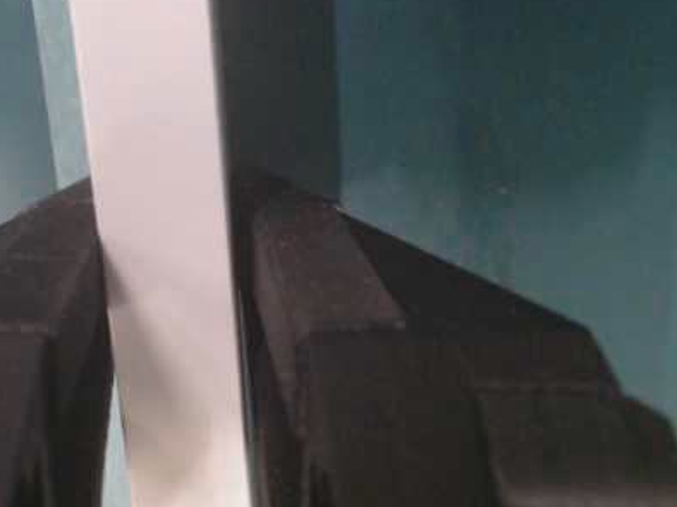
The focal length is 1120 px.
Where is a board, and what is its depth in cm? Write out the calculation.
Position in the image: (160, 229)
Opposite edges: (83, 120), (218, 108)
Apparent span = √((218 − 83)² + (120 − 108)²) = 136 px
Real span ≈ 1.5 cm
Distance from the camera = focal length × real span ÷ apparent span = 1120 × 1.5 ÷ 136 = 12.4 cm
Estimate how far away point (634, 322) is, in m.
0.173
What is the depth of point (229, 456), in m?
0.133
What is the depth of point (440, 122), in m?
0.165
